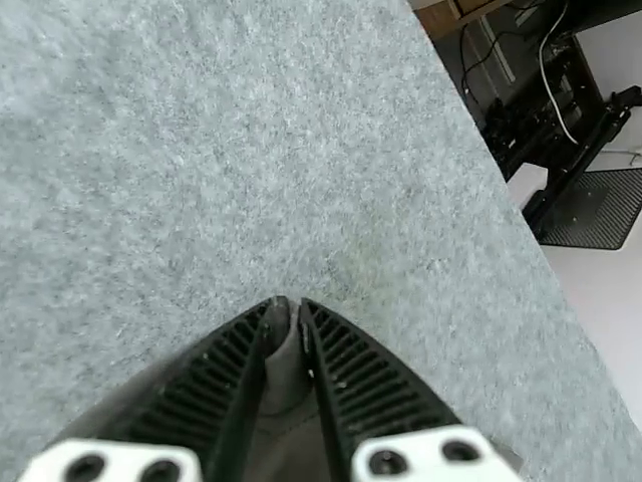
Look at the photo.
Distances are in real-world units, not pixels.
d(the point at (x=151, y=31), the point at (x=196, y=295))	5 inches.
more remote of the point at (x=400, y=393) and the point at (x=55, y=122)	The point at (x=55, y=122).
the point at (x=84, y=165) depth from viewpoint	9 inches.
viewer distance to the point at (x=196, y=295)	9 inches.
